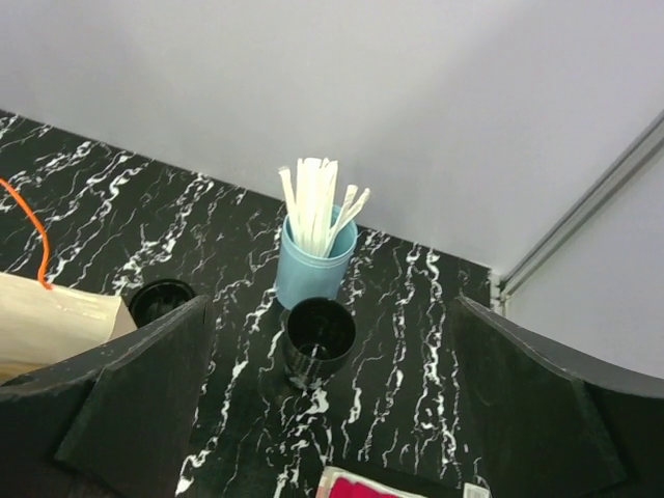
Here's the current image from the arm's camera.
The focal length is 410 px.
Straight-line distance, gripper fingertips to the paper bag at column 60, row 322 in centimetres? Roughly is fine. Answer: 29 cm
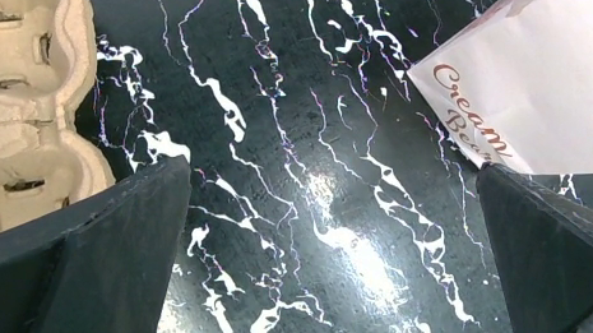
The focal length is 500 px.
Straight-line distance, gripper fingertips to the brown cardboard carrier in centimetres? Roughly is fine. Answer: 28 cm
